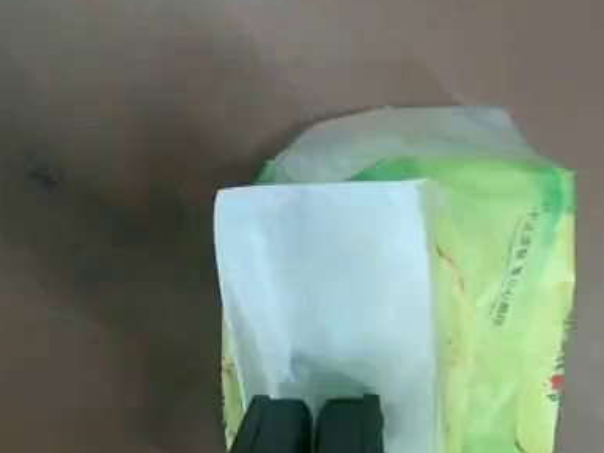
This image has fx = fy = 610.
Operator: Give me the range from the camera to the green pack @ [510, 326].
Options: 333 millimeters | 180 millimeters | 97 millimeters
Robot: 180 millimeters
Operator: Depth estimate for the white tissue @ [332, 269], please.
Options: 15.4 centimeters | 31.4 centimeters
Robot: 15.4 centimeters
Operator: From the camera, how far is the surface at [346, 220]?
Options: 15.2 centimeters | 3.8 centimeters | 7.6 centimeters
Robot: 15.2 centimeters
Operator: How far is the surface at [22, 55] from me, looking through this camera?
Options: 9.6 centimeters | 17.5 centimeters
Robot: 17.5 centimeters
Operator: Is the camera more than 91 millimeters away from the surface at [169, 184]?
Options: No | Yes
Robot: Yes
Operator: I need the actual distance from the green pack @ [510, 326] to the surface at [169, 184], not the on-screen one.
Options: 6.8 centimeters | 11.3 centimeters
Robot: 11.3 centimeters
